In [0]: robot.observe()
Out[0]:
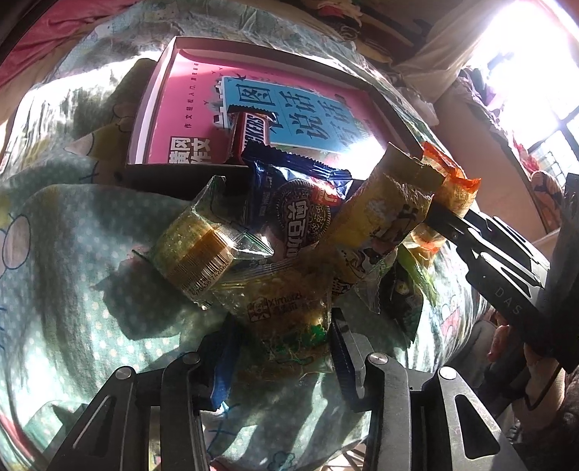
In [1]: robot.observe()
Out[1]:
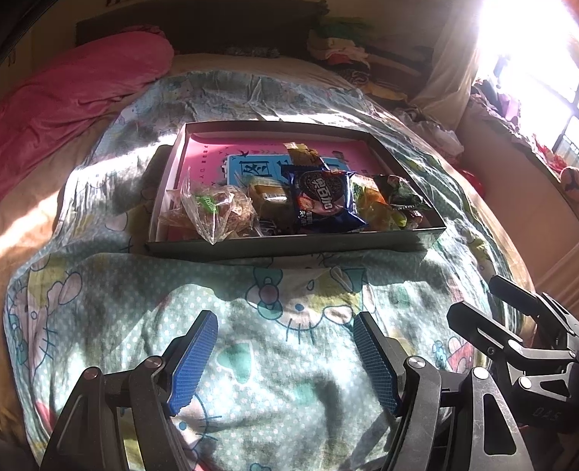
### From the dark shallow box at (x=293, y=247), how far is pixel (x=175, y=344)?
The distance separating the dark shallow box at (x=293, y=247) and pixel (x=175, y=344) is roughly 0.127 metres.

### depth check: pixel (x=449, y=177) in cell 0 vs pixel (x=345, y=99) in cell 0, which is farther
Seen from the camera, of pixel (x=449, y=177) in cell 0 and pixel (x=345, y=99) in cell 0 the further one is pixel (x=345, y=99) in cell 0.

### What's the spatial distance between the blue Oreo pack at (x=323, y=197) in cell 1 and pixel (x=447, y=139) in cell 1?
The real-world distance between the blue Oreo pack at (x=323, y=197) in cell 1 and pixel (x=447, y=139) in cell 1 is approximately 1.407 metres.

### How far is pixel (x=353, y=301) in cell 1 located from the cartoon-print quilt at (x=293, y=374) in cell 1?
Measured in 3D, the distance from pixel (x=353, y=301) in cell 1 to the cartoon-print quilt at (x=293, y=374) in cell 1 is 0.079 metres.

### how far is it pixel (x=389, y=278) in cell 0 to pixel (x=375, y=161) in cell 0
The real-world distance between pixel (x=389, y=278) in cell 0 and pixel (x=375, y=161) in cell 0 is approximately 0.142 metres.

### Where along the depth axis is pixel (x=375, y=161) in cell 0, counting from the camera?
The camera depth at pixel (x=375, y=161) in cell 0 is 0.240 metres.

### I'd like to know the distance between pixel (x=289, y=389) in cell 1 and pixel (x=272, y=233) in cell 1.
The distance from pixel (x=289, y=389) in cell 1 to pixel (x=272, y=233) in cell 1 is 0.123 metres.

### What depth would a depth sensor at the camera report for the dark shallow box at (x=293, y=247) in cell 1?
The distance between the lens and the dark shallow box at (x=293, y=247) in cell 1 is 0.193 metres.

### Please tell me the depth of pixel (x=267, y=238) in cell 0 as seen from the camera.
The distance from the camera to pixel (x=267, y=238) in cell 0 comes out to 0.118 metres.

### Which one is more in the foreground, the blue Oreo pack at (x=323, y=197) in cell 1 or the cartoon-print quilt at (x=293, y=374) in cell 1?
Of the blue Oreo pack at (x=323, y=197) in cell 1 and the cartoon-print quilt at (x=293, y=374) in cell 1, nearest the camera position is the cartoon-print quilt.

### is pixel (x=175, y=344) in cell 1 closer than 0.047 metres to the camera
No.

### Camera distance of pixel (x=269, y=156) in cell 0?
The camera sees pixel (x=269, y=156) in cell 0 at a depth of 0.105 metres.

